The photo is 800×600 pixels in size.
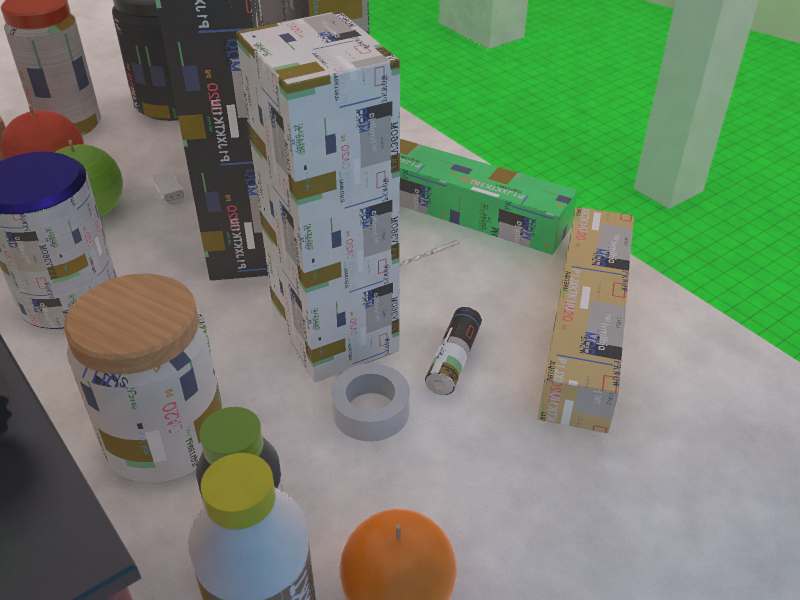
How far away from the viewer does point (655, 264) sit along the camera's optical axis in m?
1.976

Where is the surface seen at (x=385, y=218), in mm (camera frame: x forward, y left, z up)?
(504, 9, 50)

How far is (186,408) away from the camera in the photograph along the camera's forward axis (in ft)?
1.533

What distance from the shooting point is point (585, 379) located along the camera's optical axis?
1.682ft

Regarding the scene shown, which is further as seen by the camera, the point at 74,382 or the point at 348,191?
the point at 74,382

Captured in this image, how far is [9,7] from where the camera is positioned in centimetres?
73.5

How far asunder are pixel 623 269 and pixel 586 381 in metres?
0.120

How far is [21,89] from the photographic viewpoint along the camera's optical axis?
35.00 inches

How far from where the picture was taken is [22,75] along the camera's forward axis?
0.767 meters

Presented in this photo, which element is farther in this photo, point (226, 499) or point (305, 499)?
point (305, 499)

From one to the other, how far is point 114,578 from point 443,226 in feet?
1.663

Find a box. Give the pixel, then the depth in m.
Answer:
[327,185], 0.468 m

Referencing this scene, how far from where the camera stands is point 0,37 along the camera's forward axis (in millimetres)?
991

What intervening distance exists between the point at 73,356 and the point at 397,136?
0.218m

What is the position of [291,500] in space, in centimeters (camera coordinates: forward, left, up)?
(37.8, 5.0, -9.2)

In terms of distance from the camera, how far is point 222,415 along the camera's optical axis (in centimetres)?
41.5

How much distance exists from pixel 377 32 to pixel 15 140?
2.455 meters

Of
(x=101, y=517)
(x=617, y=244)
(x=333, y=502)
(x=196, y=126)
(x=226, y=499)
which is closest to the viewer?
(x=101, y=517)
